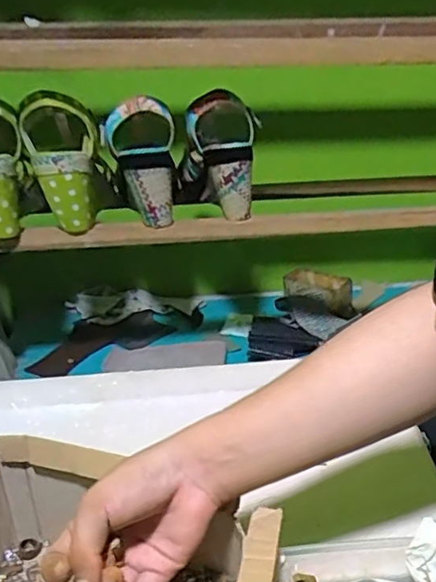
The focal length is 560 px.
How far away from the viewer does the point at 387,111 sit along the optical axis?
1.020 m

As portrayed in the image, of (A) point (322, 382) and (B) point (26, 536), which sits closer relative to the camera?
(A) point (322, 382)

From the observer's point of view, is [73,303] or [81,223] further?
[73,303]

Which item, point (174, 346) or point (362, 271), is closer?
point (174, 346)

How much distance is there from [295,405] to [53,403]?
365 millimetres

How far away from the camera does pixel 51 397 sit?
629 mm

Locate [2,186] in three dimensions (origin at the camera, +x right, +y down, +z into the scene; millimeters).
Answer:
(-226, -101, 712)

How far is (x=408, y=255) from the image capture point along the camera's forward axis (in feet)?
3.716

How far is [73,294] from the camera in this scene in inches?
43.83

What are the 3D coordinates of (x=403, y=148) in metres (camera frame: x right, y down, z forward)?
(0.337, -0.248, 1.055)

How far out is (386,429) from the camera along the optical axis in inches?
13.20

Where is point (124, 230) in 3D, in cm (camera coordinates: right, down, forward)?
(-10.8, -6.5, 75.9)

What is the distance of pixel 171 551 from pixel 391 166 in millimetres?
899

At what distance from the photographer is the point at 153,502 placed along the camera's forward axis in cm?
32.1

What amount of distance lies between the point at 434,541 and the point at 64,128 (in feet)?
2.386

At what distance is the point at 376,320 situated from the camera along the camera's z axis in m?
0.347

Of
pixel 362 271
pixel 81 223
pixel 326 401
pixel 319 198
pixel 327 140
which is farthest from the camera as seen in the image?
pixel 362 271

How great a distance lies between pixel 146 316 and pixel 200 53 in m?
0.503

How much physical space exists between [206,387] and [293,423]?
303 millimetres

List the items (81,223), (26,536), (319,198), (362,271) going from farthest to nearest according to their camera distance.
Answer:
(362,271) > (319,198) > (81,223) > (26,536)

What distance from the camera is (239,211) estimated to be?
765 mm

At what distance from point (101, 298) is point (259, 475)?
31.86 inches

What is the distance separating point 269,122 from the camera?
0.974 m
